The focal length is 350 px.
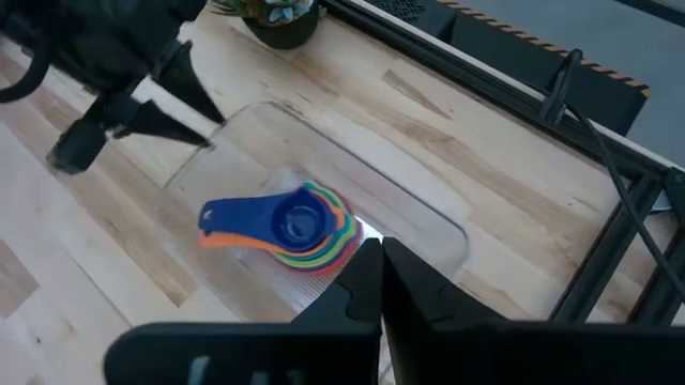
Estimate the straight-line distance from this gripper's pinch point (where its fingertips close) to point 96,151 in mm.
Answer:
249

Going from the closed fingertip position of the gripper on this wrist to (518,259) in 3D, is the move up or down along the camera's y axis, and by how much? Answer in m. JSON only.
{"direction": "down", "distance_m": 0.046}

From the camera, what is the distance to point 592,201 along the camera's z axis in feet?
1.17

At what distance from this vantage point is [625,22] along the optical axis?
1413 mm

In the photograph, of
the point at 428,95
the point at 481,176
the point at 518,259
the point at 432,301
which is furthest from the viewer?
the point at 428,95

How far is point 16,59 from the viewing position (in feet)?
1.74

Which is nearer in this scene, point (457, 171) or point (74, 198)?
point (457, 171)

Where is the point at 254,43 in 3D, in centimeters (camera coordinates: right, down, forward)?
(-13.1, -21.6, 48.7)

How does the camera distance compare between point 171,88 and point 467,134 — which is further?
point 467,134

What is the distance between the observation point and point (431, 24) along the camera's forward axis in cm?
45.2

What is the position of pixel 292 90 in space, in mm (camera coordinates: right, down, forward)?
(-70, -138, 450)

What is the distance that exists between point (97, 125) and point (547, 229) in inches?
16.30

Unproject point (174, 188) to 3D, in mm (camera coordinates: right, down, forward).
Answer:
(-209, -8, 419)

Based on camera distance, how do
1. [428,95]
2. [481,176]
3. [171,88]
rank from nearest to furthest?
[171,88]
[481,176]
[428,95]

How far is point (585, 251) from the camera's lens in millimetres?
341

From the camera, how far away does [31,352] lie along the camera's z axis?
1.203ft

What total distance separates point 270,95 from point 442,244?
0.938 feet

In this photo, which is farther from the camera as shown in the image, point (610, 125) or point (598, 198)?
point (610, 125)

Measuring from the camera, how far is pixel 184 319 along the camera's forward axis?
362mm

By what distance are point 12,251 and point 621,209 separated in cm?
68.6

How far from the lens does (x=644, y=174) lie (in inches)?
13.58

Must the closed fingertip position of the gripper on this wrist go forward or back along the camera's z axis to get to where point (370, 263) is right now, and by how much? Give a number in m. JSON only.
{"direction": "back", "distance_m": 0.025}

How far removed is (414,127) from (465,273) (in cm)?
17.6

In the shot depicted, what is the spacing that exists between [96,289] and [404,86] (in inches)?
17.00

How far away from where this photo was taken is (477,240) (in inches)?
14.05

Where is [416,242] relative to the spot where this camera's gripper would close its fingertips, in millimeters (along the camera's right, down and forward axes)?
(64, 31, 254)

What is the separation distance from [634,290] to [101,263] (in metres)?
0.56
